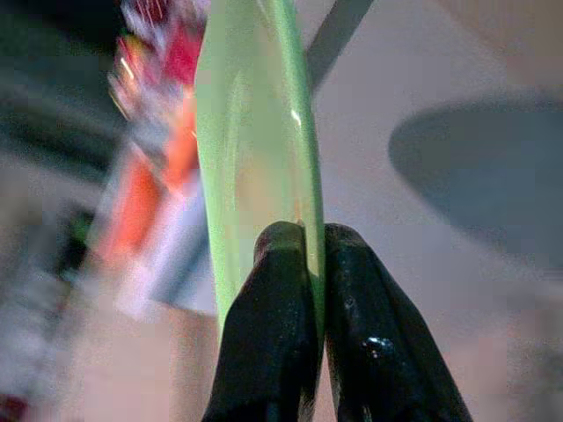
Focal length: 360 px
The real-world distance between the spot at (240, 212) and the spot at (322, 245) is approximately 11.8 centimetres.
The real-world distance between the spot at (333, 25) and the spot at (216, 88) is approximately 22.6 centimetres.
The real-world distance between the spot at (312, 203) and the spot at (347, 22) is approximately 35.1 centimetres.
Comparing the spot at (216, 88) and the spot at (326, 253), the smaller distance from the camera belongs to the spot at (326, 253).
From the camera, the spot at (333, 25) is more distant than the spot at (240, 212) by 17.5 centimetres.
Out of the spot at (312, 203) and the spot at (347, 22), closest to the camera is the spot at (312, 203).
